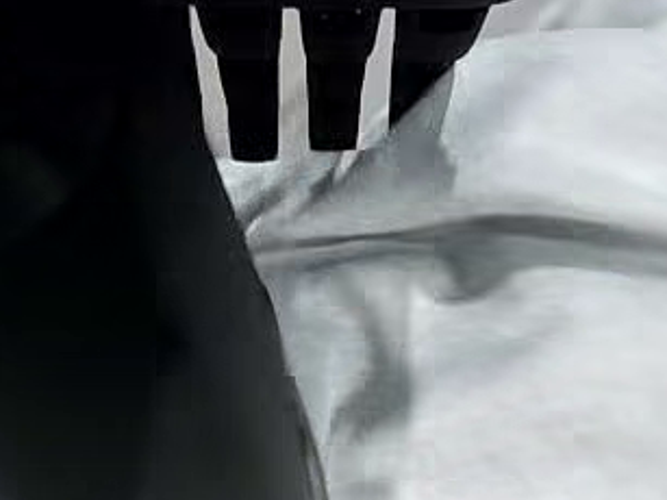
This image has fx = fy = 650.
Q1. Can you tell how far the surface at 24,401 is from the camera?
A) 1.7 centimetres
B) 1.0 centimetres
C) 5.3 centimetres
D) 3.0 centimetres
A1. C)

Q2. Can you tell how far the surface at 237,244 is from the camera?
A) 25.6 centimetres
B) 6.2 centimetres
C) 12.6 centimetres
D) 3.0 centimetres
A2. B)

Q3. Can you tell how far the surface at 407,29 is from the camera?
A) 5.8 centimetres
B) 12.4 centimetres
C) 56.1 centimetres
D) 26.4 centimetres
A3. B)

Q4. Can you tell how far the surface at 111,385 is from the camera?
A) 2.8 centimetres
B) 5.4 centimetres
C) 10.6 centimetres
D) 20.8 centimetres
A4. B)

